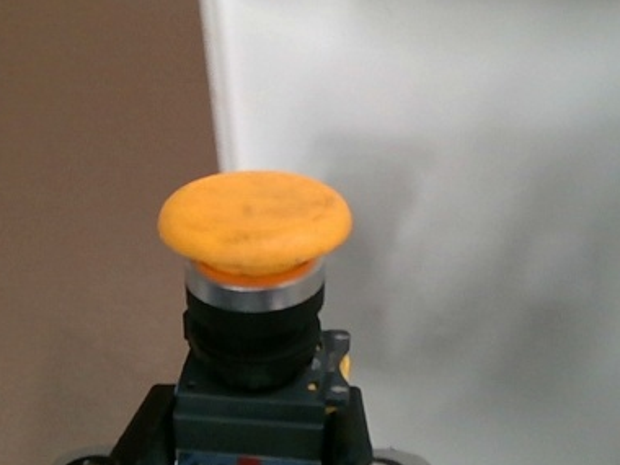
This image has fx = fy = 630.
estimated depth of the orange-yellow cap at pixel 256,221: 5 inches
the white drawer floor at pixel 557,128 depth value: 8 inches
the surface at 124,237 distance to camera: 19 inches
